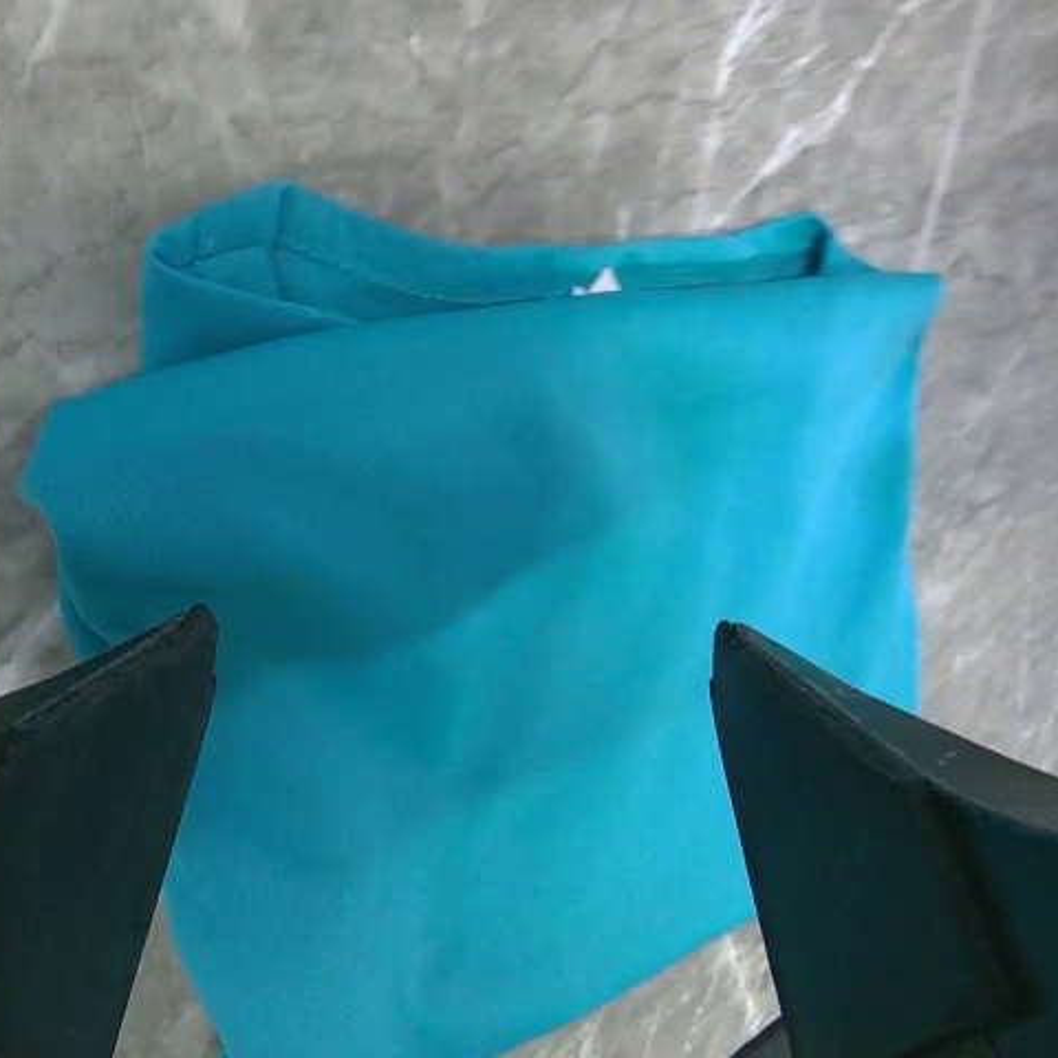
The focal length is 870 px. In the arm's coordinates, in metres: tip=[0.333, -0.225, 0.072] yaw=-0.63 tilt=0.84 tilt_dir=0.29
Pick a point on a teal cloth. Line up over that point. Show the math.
Teal cloth: at (470, 501)
Going straight down, the gripper lands at: (379, 588)
Error right in the picture ≈ 0.021 m
Error up in the picture ≈ 0.015 m
Picture right, in the arm's axes = (cos(yaw), sin(yaw)) = (cos(-0.63), sin(-0.63)) = (0.808, -0.589)
Picture up, in the arm's axes = (-sin(yaw), cos(yaw)) = (0.589, 0.808)
Move = error right · picture right + error up · picture up = 0.021 · (0.808, -0.589) + 0.015 · (0.589, 0.808) = (0.026, 0.000) m
New position = tip + move = (0.333, -0.225) + (0.026, 0.000) = (0.359, -0.225) m
Length of the move = √(0.026² + 0.000²) = 0.026 m
Lined up before the move (within 0.02 m)? 0.026 ≥ 0.02, so no
